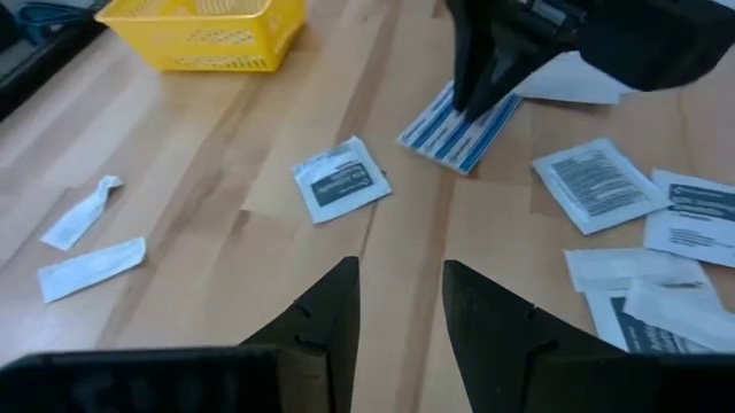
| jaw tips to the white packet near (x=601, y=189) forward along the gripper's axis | 10 cm. |
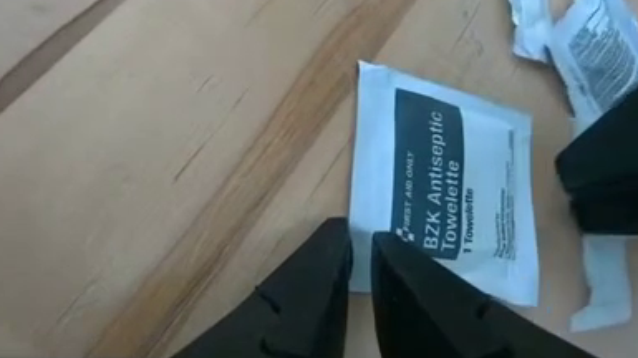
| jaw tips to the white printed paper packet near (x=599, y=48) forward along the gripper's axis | 7 cm. |
